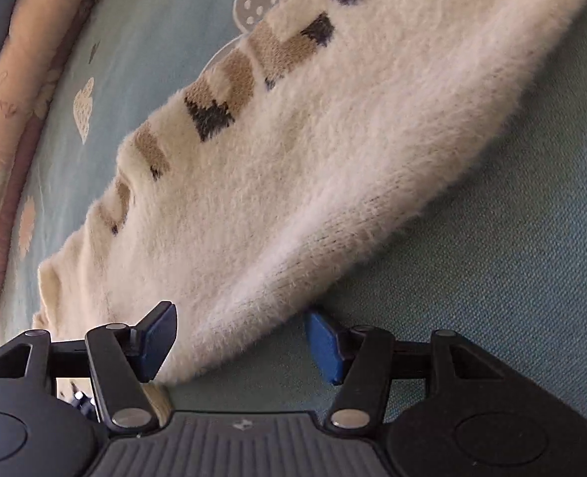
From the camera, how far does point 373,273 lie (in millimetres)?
148

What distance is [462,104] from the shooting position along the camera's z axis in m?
0.112

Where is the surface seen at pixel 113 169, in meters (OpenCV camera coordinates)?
(-0.176, -0.068, 0.330)

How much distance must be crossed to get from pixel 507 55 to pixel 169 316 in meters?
0.151

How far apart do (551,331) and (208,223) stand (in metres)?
0.171

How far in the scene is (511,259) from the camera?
0.113 metres

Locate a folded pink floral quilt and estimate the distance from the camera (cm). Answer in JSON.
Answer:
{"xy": [22, 93], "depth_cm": 55.8}

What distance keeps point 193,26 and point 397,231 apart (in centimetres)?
24.2

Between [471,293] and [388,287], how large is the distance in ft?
0.112

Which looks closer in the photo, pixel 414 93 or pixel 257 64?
pixel 414 93

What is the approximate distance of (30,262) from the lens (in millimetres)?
579

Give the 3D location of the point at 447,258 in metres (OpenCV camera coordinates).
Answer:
(0.057, 0.008, 0.129)

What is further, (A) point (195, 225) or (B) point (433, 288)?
(A) point (195, 225)

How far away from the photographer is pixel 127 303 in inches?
9.87

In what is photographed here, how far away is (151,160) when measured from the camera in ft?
0.751

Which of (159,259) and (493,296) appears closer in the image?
(493,296)

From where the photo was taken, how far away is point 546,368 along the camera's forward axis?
99 mm

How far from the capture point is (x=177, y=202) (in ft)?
0.712
